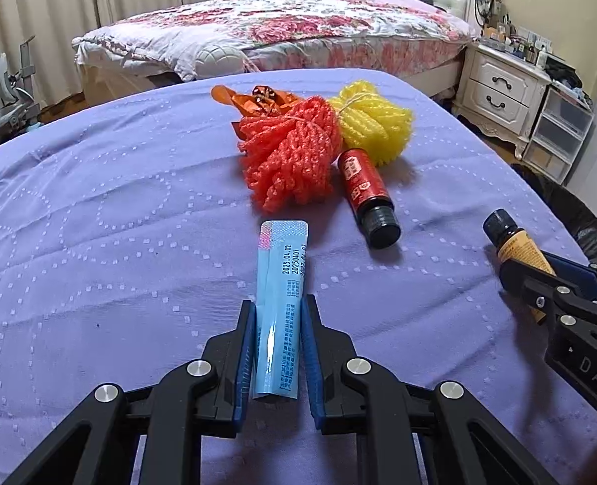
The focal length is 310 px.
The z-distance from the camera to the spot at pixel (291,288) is 126 mm.
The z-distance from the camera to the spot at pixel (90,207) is 185 mm.
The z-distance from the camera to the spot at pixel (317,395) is 74 mm.
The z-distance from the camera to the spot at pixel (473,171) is 222 mm.
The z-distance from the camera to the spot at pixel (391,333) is 136 mm.
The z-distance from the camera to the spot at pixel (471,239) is 174 mm.
